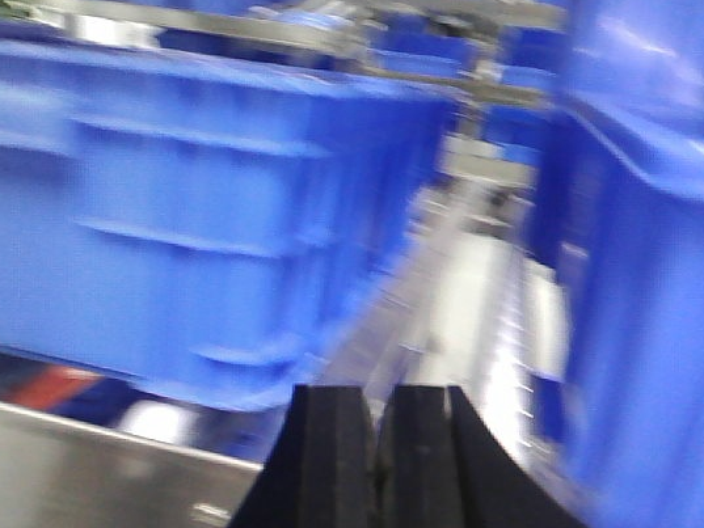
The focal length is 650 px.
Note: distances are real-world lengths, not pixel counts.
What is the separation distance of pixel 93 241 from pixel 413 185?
33.2 cm

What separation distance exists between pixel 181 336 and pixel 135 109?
0.107 m

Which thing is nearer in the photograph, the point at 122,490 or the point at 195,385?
the point at 122,490

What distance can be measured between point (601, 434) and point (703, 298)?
86 millimetres

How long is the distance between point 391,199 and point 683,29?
13.33 inches

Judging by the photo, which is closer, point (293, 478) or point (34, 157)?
point (293, 478)

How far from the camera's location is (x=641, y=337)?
0.239 metres

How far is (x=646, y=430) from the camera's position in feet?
0.794

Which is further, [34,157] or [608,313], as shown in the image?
[34,157]

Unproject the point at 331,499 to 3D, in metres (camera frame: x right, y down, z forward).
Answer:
(-0.003, 0.030, 0.083)

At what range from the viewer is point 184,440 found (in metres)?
0.303

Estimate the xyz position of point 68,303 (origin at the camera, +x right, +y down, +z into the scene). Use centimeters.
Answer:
(-14.1, 2.0, 33.0)

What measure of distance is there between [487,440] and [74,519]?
23.8 centimetres

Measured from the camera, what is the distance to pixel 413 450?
0.094 meters

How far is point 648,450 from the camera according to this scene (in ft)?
0.801

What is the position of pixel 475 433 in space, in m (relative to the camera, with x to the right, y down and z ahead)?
(0.018, 0.025, 0.096)

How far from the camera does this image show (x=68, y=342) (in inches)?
13.19

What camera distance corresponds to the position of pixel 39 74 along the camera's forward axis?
0.291 meters

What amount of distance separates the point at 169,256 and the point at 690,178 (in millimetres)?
222

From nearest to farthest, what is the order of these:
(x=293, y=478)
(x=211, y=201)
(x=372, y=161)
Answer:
(x=293, y=478) → (x=211, y=201) → (x=372, y=161)

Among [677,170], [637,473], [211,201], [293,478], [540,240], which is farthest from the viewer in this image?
[540,240]

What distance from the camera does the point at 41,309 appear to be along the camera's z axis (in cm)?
33.5

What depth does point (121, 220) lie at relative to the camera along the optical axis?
30.8 centimetres
